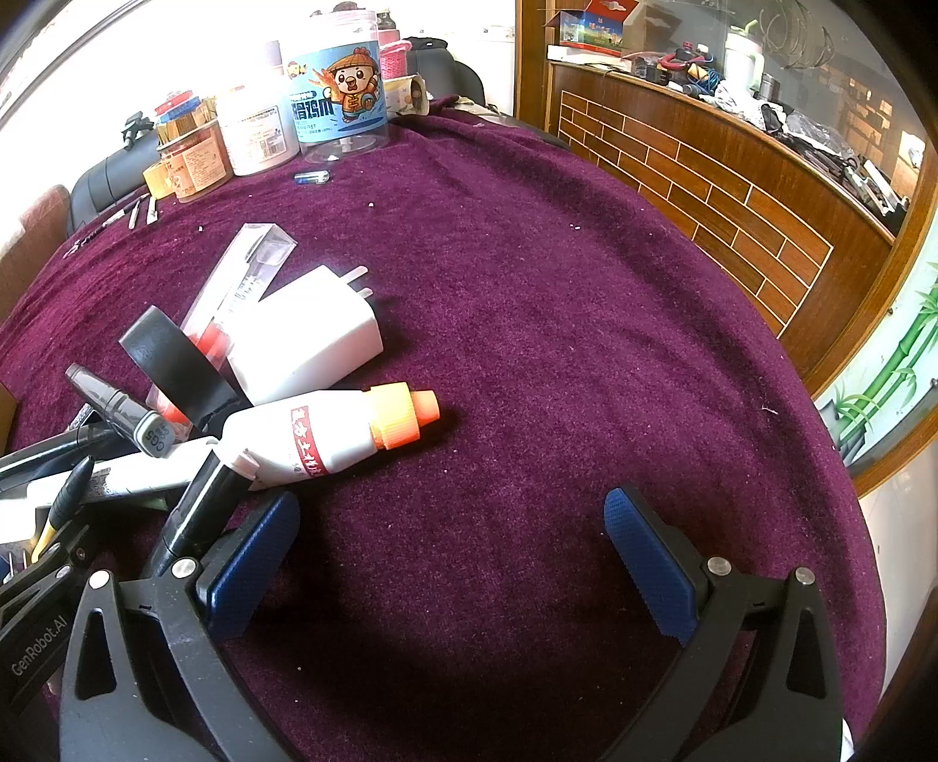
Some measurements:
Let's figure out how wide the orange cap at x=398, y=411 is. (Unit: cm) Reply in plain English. Around 2.2 cm, I'd say.
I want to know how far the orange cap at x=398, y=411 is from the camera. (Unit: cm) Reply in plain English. That's 11.0 cm.
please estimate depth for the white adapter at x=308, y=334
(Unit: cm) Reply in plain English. I'd estimate 12.0 cm.
